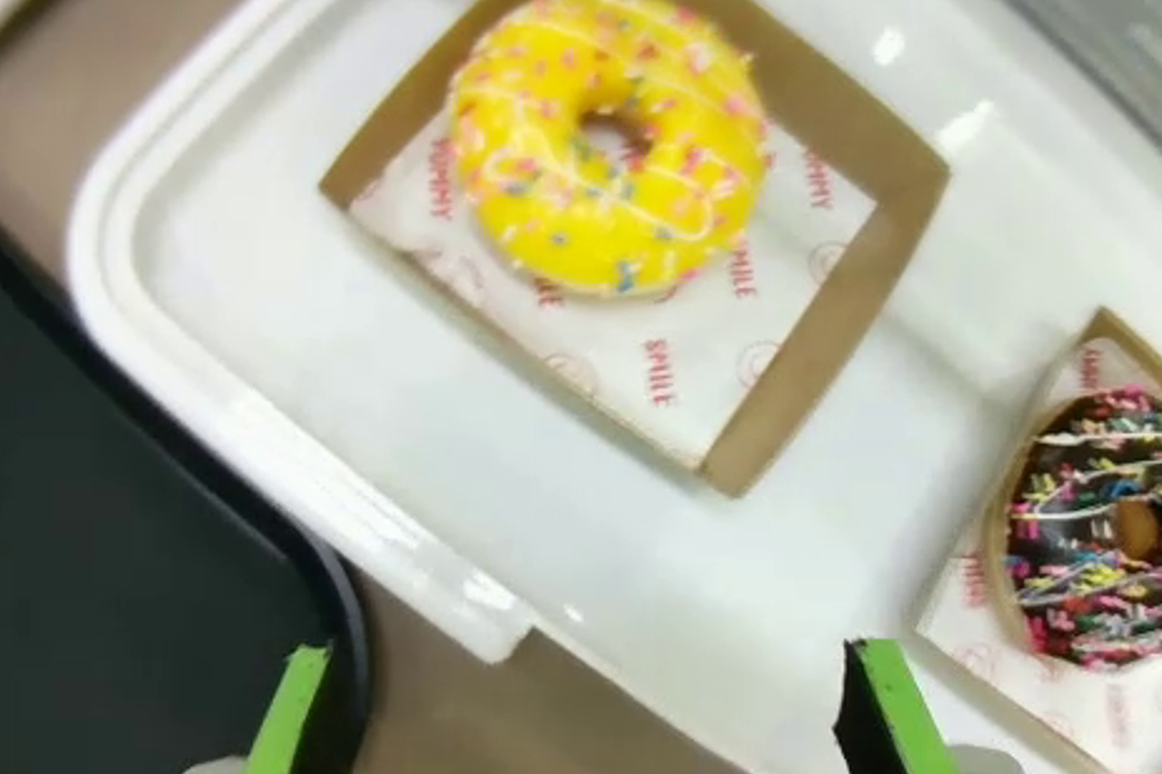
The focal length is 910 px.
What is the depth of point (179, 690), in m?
0.228
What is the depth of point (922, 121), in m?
0.307
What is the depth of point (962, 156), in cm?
30.8
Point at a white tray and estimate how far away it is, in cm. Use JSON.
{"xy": [249, 306], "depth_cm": 24.3}
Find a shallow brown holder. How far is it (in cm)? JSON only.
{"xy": [807, 93], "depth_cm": 27.4}
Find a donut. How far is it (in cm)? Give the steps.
Pixel: (629, 221)
Edge pixels: (452, 152), (764, 132)
Apparent span = sqrt((764 - 452)^2 + (152 - 132)^2) = 313 px
Real span ≈ 9.0 cm
Depth = focal length * real span / apparent span = 910 * 9.0 / 313 = 26.2 cm
